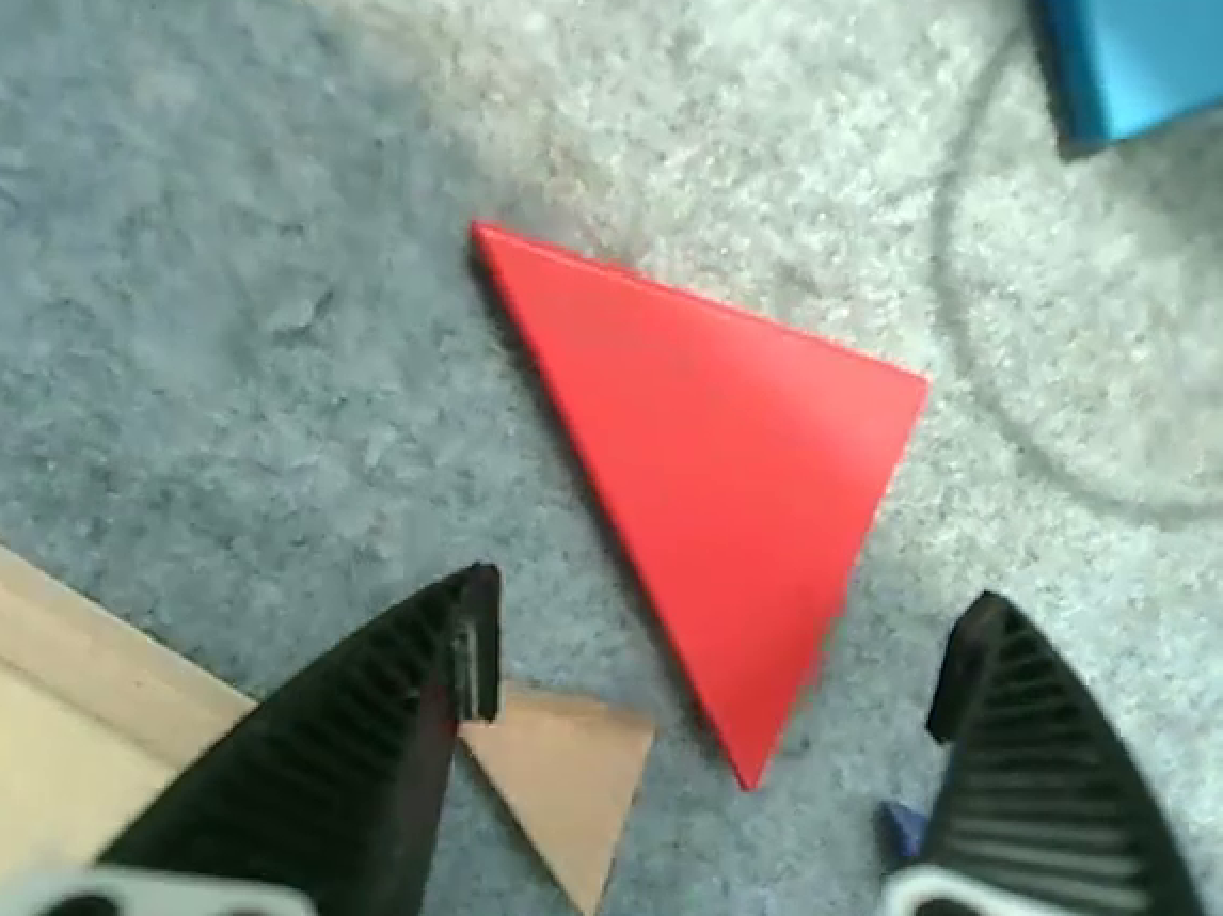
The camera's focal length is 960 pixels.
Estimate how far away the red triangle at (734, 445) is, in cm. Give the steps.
Physical span ≈ 4.6 cm
Edges: (607, 508), (895, 367)
Span in pixels = √((895 − 607)² + (508 − 367)²) = 321 px
Depth = focal length × physical span ÷ span in pixels = 960 × 4.6 ÷ 321 = 13.8 cm
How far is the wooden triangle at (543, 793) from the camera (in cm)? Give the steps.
Physical span ≈ 2.3 cm
Edges: (484, 774), (624, 820)
Span in pixels = √((624 − 484)² + (820 − 774)²) = 147 px
Depth = focal length × physical span ÷ span in pixels = 960 × 2.3 ÷ 147 = 15.0 cm
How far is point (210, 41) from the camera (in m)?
0.128
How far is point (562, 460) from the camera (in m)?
0.145
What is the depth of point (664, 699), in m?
0.155
